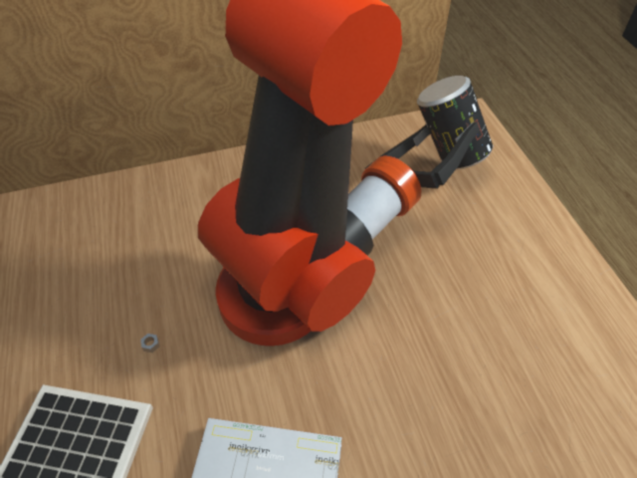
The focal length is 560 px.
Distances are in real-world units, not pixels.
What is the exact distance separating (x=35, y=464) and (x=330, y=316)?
34.6 cm

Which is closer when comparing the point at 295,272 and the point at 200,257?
the point at 295,272

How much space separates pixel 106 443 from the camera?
1.946 feet

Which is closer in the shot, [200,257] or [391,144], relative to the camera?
[200,257]

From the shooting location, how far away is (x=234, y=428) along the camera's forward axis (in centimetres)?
59.6

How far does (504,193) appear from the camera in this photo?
83.5cm

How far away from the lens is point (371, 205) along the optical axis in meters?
0.675

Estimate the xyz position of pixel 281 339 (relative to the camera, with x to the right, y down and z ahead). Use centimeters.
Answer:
(-4.4, 11.8, 66.6)

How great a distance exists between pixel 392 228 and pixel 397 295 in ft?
0.367

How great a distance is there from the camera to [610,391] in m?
0.640

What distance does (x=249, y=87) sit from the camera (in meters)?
1.048

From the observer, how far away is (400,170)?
69.2 centimetres

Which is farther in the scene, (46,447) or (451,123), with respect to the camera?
(451,123)

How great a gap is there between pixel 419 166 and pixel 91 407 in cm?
56.4

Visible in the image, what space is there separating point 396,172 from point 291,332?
23.1 cm

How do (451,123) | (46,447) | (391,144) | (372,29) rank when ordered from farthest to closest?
(391,144) → (451,123) → (46,447) → (372,29)

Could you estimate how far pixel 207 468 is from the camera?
570 millimetres

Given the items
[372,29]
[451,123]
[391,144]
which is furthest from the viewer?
[391,144]

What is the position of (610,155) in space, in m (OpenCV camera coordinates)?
(0.976, -0.278, 1.882)

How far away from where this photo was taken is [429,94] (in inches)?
29.97

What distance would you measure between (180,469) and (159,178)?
1.446 ft

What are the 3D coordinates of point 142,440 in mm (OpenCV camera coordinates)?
(-191, 219, 612)

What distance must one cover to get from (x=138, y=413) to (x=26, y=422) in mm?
121
